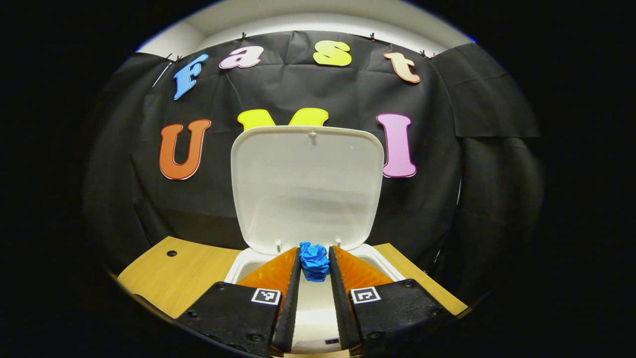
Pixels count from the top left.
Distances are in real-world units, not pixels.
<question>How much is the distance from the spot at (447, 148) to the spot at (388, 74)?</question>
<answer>0.520m</answer>
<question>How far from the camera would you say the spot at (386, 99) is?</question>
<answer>0.580m</answer>
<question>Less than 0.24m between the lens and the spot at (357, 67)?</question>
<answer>nope</answer>
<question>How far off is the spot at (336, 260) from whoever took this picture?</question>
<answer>0.112m</answer>
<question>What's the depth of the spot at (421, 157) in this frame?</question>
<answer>0.593m</answer>
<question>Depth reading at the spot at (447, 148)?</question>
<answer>0.556m</answer>
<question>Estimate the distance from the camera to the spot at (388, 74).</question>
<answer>0.575m</answer>
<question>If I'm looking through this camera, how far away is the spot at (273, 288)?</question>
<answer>0.071m</answer>
